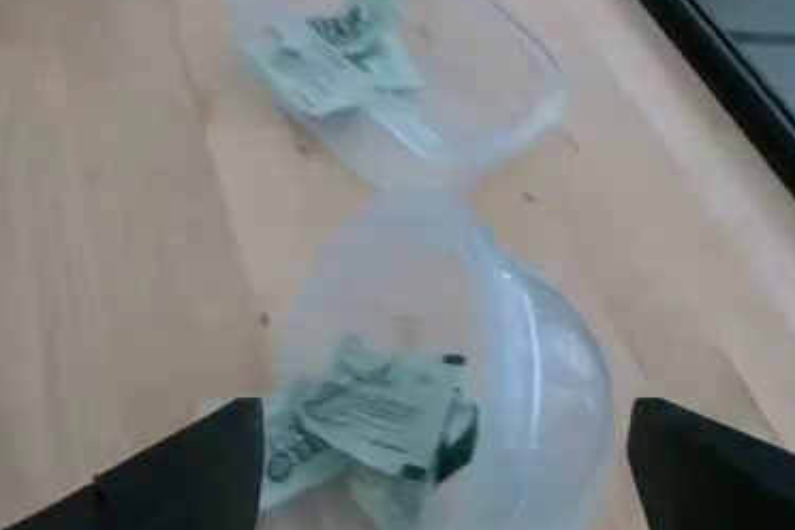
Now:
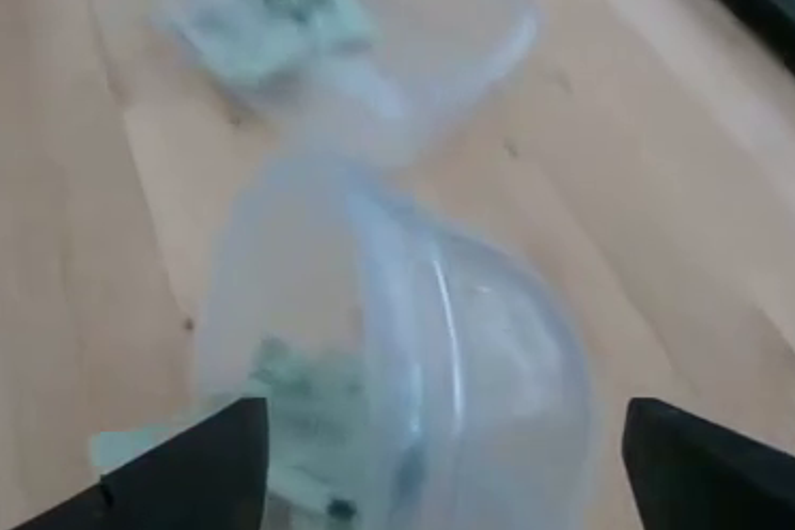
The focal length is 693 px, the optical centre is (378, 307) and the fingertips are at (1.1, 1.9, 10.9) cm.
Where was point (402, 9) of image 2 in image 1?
[446, 69]
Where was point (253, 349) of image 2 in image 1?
[335, 343]
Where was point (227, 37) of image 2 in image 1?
[301, 76]
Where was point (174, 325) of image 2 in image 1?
[250, 319]
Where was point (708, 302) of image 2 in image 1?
[681, 341]
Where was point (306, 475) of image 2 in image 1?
[380, 446]
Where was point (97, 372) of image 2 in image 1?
[188, 352]
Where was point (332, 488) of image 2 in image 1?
[404, 456]
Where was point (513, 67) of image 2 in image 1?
[540, 132]
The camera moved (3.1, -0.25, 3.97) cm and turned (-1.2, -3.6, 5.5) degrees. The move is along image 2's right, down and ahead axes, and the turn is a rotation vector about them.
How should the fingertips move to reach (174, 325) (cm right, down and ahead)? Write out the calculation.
Same point in image 1: (250, 319)
Lens distortion: small
With the camera's turn undone = (250, 319) rotated by (1.2, 3.6, -5.5) degrees = (296, 314)
Shift in x = 296 − 174 = 122 px
Pixels from centre = 296 − 378 = -82 px
Depth = (focal length × move right − pixels from centre × move ahead) / shift = (693 × 3.1 − (-82) × 3.97) / 122 = (2148.3 − (-325.54)) / 122 = 2473.84 / 122 = 20.3 cm
Right of the camera = (x − centre x) × depth / focal length = (174 − 378) × 20.3 / 693 = -6.0 cm
Down from the camera = (y − centre y) × depth / focal length = (325 − 307) × 20.3 / 693 = 0.5 cm
From the fingertips = (right, down, depth) − fingertips = (-6.0, 0.5, 20.3) − (1.1, 1.9, 10.9) = (-7.1, -1.4, 9.4) cm
If I closed now, would that point be between the fingertips? no
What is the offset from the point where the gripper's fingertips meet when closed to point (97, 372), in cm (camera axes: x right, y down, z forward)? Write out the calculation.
Same point in image 1: (188, 352)
Lens distortion: small
With the camera's turn undone = (188, 352) rotated by (1.2, 3.6, -5.5) degrees = (239, 353)
Shift in x = 239 − 97 = 142 px
Pixels from centre = 239 − 378 = -139 px
Depth = (focal length × move right − pixels from centre × move ahead) / shift = (693 × 3.1 − (-139) × 3.97) / 142 = (2148.3 − (-551.83)) / 142 = 2700.13 / 142 = 19.0 cm
Right of the camera = (x − centre x) × depth / focal length = (97 − 378) × 19.0 / 693 = -7.7 cm
Down from the camera = (y − centre y) × depth / focal length = (372 − 307) × 19.0 / 693 = 1.8 cm
From the fingertips = (right, down, depth) − fingertips = (-7.7, 1.8, 19.0) − (1.1, 1.9, 10.9) = (-8.8, -0.1, 8.1) cm
If I closed now, would that point be between the fingertips? no
